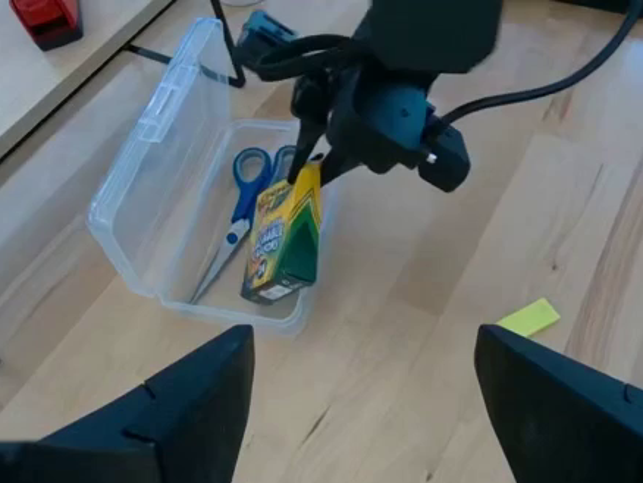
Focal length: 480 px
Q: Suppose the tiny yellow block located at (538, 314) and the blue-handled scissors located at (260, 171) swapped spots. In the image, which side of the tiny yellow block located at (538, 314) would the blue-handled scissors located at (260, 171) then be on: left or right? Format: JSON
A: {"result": "right"}
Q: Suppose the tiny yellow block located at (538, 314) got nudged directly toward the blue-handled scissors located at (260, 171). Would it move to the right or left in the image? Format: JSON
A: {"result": "left"}
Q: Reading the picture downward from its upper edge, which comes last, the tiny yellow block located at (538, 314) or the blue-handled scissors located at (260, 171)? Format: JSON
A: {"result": "the tiny yellow block"}
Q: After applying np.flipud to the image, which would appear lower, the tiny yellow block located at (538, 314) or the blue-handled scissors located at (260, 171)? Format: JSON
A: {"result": "the blue-handled scissors"}
